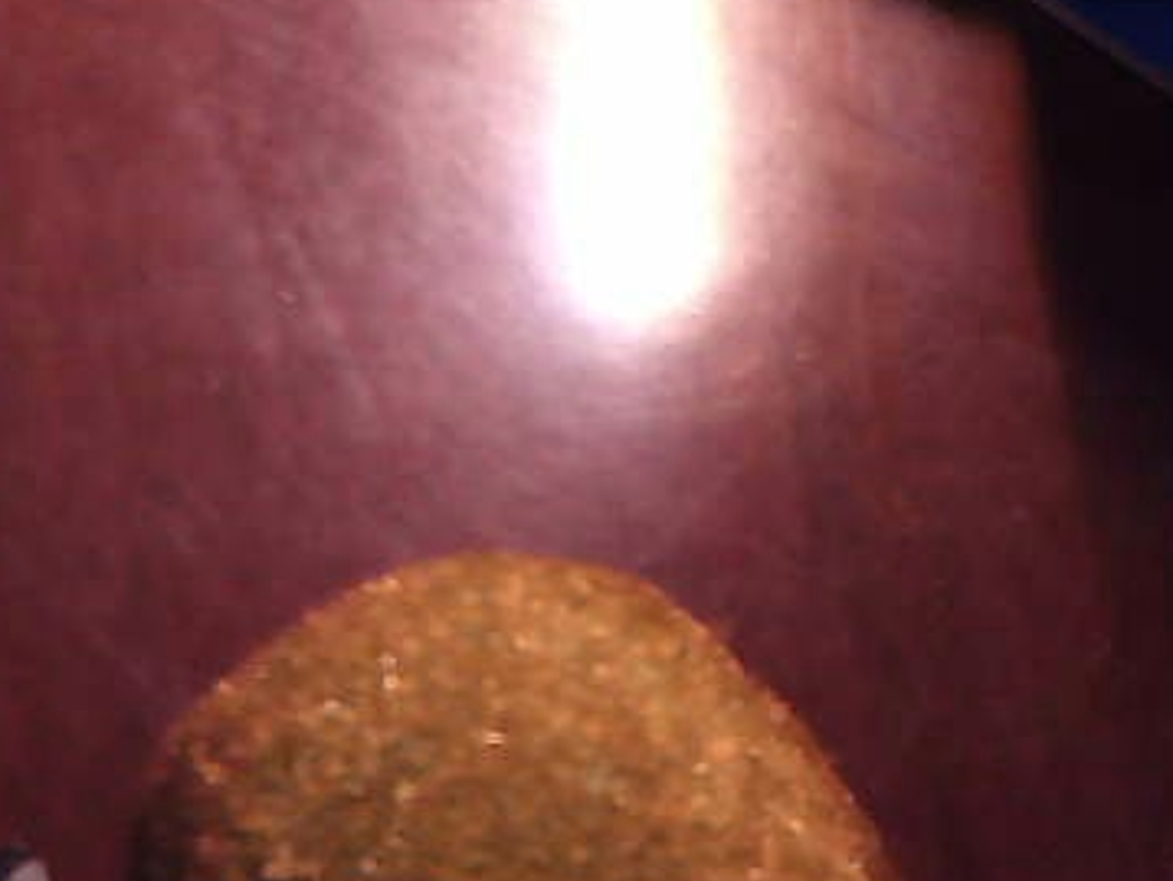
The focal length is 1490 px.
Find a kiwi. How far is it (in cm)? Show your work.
Location: (532, 836)
Endpoints: (145, 815), (866, 815)
Size in pixels = 866 - 145 = 721 px
Actual size ≈ 5.5 cm
Distance from the camera = focal length * actual size / size in pixels = 1490 * 5.5 / 721 = 11.4 cm
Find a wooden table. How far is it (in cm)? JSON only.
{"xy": [352, 158], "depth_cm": 18.0}
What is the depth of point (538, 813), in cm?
10.5
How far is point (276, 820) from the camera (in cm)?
10.3
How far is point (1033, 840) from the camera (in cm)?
17.0
